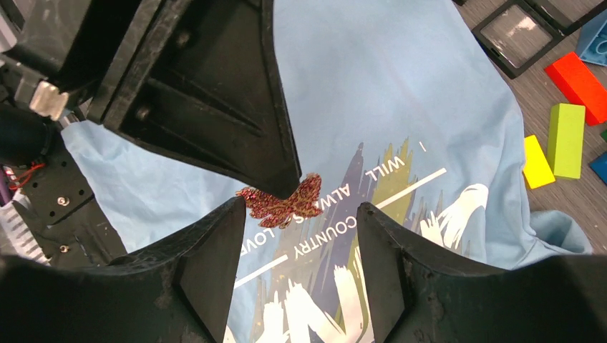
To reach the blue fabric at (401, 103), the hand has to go right.
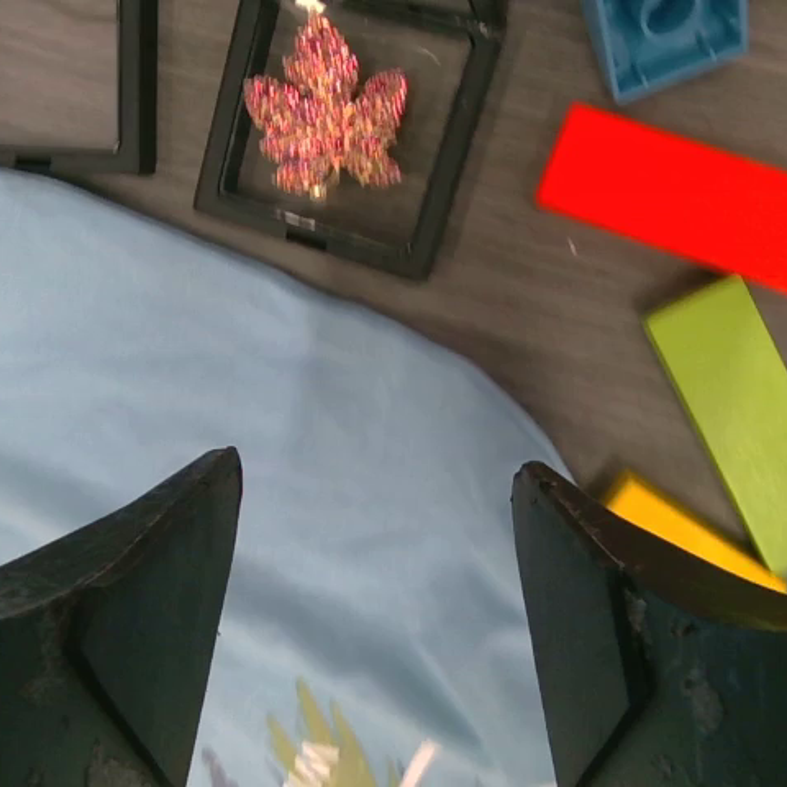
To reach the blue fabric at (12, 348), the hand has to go left.
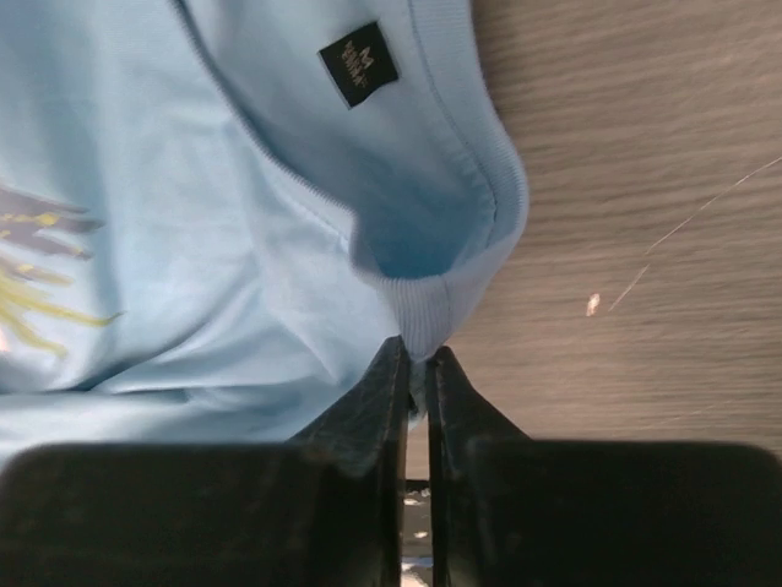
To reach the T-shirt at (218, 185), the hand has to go left.
